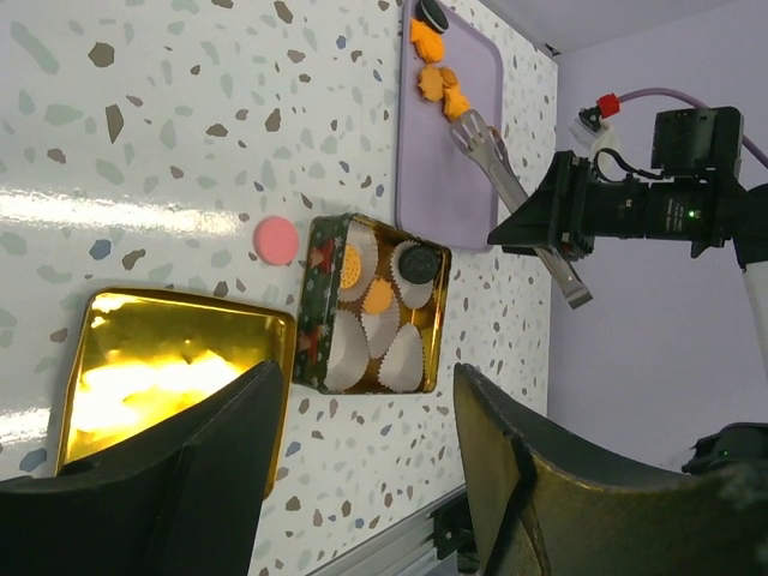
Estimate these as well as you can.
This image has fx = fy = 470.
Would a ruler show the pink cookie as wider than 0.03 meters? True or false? True.
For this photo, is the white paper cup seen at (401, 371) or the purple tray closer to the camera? white paper cup
